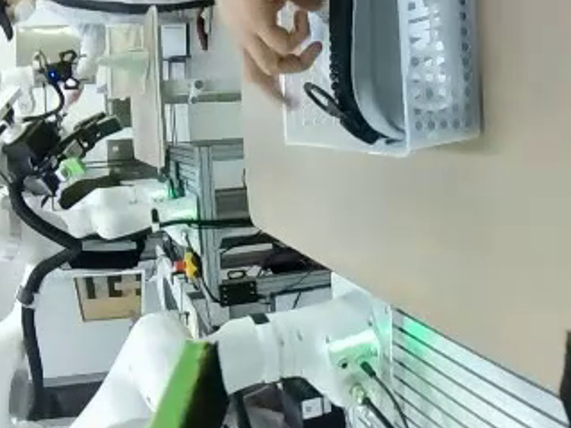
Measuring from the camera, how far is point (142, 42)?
100.21 inches

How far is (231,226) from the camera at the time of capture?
8.021 feet

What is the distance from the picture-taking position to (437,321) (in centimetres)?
59.6

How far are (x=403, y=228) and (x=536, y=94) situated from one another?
0.246 meters

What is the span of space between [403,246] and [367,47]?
9.16 inches

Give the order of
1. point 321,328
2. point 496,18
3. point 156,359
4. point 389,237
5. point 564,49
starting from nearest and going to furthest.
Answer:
point 564,49 → point 496,18 → point 389,237 → point 156,359 → point 321,328

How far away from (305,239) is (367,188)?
237 millimetres

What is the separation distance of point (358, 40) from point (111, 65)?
238.4 centimetres

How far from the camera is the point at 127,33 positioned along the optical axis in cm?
261.5

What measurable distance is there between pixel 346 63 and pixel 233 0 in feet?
0.343

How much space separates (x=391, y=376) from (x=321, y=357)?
0.380 ft

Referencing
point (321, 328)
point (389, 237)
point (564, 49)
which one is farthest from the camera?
point (321, 328)

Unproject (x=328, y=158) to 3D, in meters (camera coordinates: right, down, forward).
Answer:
(0.053, -0.069, 0.805)

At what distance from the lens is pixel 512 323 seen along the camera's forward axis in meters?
0.484

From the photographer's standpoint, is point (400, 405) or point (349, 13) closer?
point (349, 13)

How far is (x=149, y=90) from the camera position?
2.451 m

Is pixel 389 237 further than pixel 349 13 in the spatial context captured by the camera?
Yes

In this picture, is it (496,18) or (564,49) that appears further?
(496,18)

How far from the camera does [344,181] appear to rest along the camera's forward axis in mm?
766

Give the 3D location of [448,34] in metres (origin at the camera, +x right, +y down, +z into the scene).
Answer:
(0.123, -0.136, 0.468)

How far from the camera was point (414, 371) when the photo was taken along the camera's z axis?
0.939m

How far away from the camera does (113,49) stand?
265.8 cm

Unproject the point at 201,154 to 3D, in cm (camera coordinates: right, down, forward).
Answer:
(-32.2, -22.1, 244.0)
